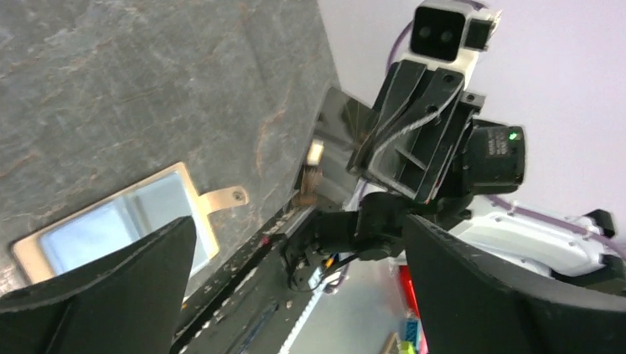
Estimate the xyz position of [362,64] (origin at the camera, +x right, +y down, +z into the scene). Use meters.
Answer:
(0.098, -0.223, 0.726)

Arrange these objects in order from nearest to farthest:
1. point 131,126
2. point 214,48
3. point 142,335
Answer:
point 142,335 → point 131,126 → point 214,48

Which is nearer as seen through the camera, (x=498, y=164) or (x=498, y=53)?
(x=498, y=164)

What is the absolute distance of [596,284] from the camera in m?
0.42

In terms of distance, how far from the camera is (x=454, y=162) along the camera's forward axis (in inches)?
13.41

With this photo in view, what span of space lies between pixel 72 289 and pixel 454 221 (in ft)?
1.30

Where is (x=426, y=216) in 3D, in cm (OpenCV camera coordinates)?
(12.5, 4.3, 40.2)

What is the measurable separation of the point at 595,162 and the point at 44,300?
805 millimetres

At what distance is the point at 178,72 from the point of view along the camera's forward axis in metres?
0.37

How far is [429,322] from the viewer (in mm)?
119

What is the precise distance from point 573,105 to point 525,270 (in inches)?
26.51

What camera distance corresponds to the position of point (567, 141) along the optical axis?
649mm

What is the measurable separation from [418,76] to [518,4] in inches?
17.43

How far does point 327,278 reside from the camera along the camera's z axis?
578 mm

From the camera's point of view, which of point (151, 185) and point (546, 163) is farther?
point (546, 163)

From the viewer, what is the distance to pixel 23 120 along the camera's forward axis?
24.2 centimetres

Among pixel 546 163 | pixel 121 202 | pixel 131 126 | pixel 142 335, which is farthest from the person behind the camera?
pixel 546 163

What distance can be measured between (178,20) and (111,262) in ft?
1.15

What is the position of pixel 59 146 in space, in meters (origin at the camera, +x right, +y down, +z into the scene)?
(-0.187, -0.022, 0.260)

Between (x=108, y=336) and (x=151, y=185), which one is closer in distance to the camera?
(x=108, y=336)

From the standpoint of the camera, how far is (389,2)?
26.07 inches

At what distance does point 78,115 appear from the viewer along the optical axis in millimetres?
275

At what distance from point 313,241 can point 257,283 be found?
0.13 m
